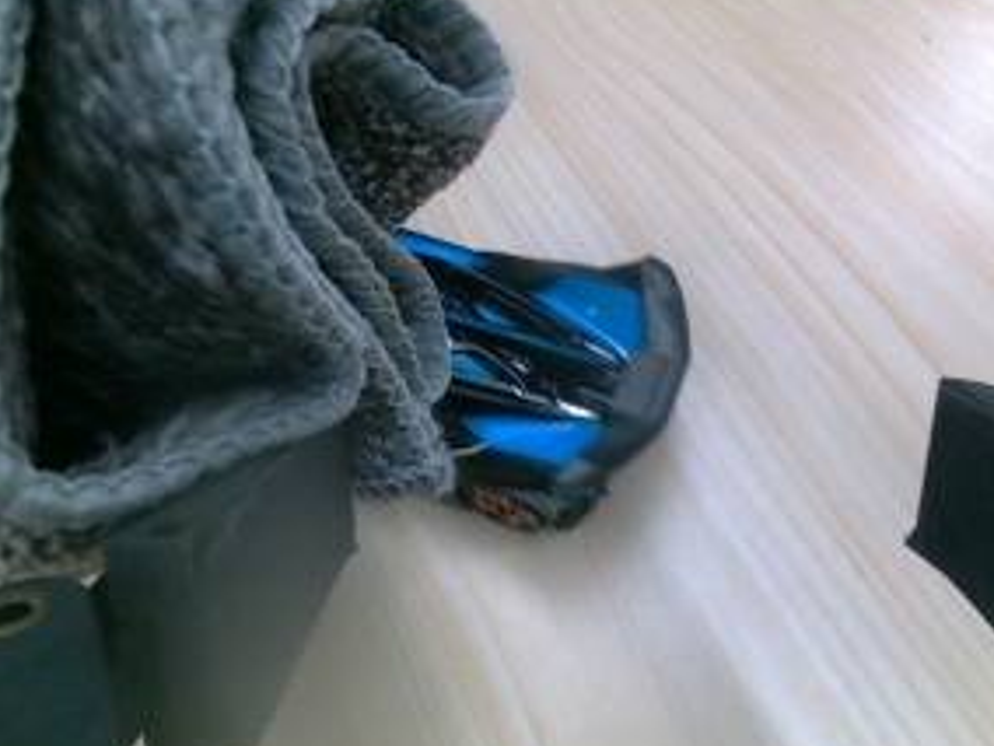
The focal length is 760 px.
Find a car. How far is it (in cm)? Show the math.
Location: (568, 330)
Opposite edges: (515, 525), (546, 261)
Size in the image = √((546 - 515)² + (525 - 261)²) = 266 px
Physical size ≈ 6.8 cm
Depth = focal length × physical size / size in the image = 760 × 6.8 / 266 = 19.4 cm
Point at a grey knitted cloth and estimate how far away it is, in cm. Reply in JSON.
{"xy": [145, 134], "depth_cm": 6.5}
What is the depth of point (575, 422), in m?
0.171
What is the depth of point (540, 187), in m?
0.251
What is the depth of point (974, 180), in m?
0.243
